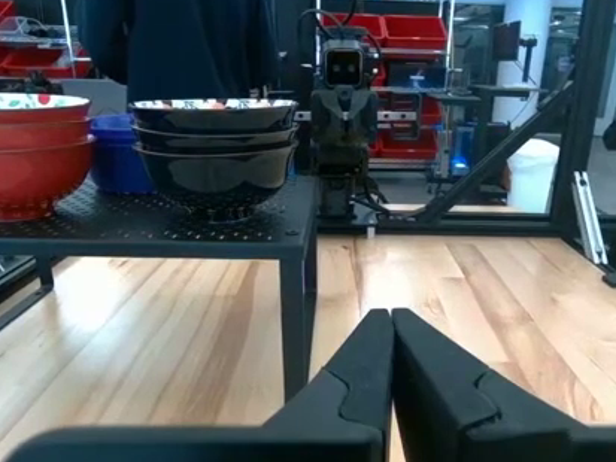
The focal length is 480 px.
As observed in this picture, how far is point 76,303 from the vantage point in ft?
1.762

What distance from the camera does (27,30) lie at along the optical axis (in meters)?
3.354

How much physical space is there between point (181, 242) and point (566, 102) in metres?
0.619

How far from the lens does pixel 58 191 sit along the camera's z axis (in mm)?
367

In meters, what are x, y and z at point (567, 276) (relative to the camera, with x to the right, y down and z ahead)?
(0.339, 0.059, 0.599)

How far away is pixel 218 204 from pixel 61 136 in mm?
117

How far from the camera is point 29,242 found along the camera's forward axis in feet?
1.067

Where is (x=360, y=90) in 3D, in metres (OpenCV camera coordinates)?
(0.064, -0.169, 0.586)

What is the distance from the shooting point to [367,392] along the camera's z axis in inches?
2.59

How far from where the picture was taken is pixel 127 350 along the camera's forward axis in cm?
44.9

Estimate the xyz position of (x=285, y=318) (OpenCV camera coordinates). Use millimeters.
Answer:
(-15, 60, 332)

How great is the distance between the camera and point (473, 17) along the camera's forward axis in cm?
395.2

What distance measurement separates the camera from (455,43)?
4003 millimetres

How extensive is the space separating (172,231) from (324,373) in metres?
0.286

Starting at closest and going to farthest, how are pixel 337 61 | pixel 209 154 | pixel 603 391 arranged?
pixel 209 154 < pixel 603 391 < pixel 337 61

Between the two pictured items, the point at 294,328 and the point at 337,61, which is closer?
the point at 294,328

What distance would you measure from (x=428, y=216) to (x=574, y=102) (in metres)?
0.269

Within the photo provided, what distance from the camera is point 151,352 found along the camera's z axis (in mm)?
445

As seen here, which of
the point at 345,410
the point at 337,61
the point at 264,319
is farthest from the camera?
the point at 337,61

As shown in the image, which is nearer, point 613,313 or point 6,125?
point 6,125

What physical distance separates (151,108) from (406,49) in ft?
13.218

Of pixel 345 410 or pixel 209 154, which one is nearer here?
pixel 345 410

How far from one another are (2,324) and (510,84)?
4301 millimetres
